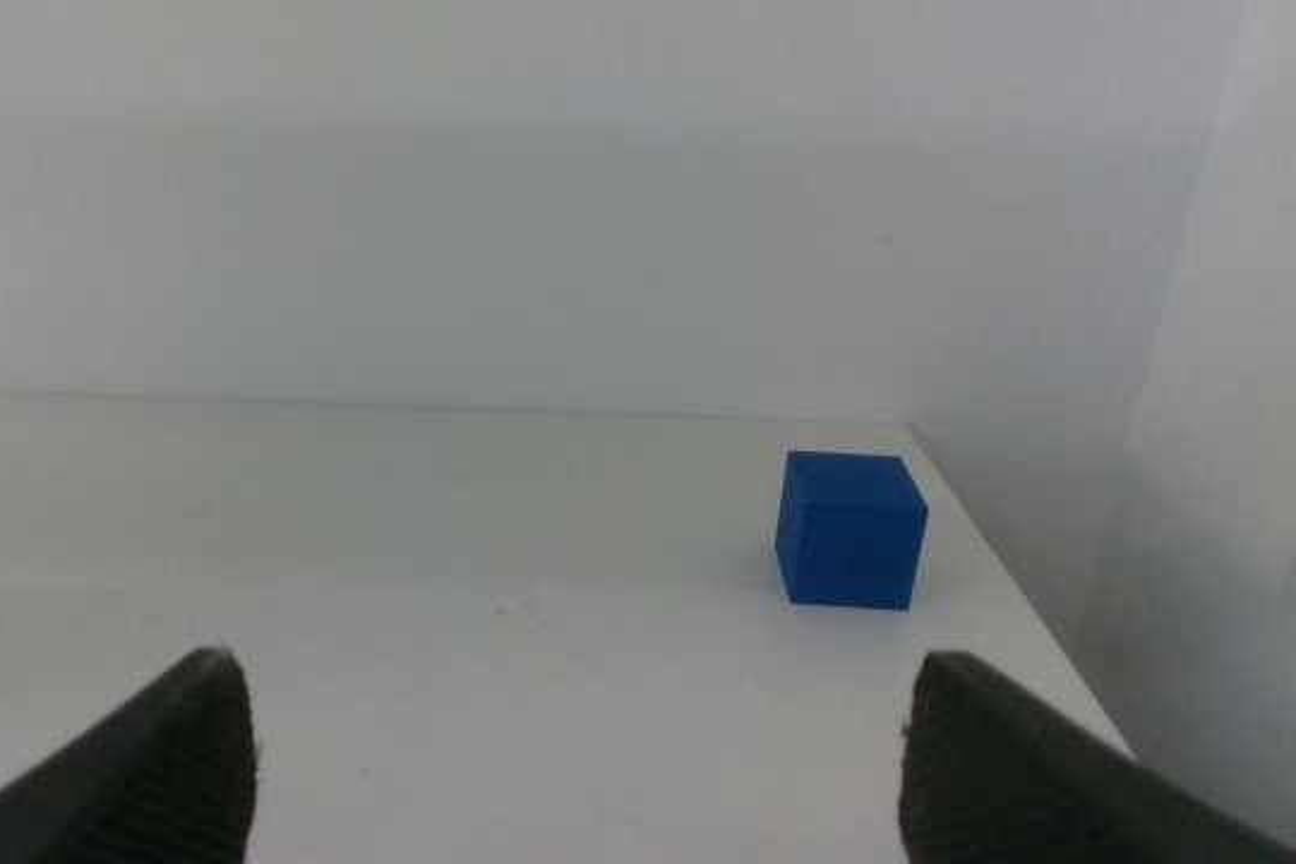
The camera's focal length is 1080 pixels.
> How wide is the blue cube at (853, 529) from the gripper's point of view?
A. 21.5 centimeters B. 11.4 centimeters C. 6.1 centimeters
C
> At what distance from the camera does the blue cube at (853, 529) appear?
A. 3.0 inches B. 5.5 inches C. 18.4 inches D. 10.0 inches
C
